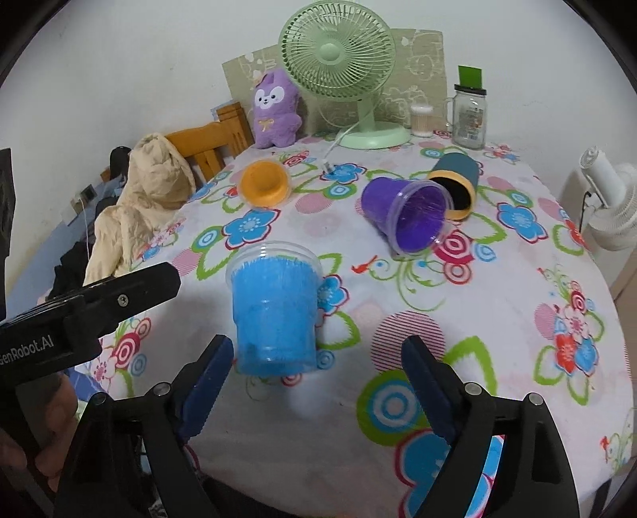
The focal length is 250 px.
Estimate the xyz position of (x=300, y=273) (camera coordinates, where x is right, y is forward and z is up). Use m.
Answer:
(-0.011, 0.160, -0.001)

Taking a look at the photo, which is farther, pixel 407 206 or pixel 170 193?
pixel 170 193

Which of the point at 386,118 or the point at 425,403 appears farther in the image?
the point at 386,118

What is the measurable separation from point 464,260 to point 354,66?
14.01 inches

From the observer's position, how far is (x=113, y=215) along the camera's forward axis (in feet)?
1.685

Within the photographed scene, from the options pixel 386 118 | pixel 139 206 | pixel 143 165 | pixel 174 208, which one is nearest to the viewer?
pixel 386 118

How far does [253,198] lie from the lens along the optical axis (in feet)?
1.132

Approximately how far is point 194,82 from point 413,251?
807mm

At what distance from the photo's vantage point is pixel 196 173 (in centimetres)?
79.4

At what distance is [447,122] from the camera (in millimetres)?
474

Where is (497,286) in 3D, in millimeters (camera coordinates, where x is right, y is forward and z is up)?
(168, 182, -13)

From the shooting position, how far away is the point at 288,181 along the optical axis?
331 millimetres

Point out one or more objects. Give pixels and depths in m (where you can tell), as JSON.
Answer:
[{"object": "blue cup", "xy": [275, 311], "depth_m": 0.143}, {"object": "purple cup", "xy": [406, 215]}, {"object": "dark teal tube", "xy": [458, 183]}]

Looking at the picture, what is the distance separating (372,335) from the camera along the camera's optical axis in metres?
0.183

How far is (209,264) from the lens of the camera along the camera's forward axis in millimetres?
285

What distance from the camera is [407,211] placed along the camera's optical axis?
250 mm

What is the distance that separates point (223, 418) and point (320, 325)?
11.0 centimetres

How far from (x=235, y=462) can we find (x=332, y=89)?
1.737ft
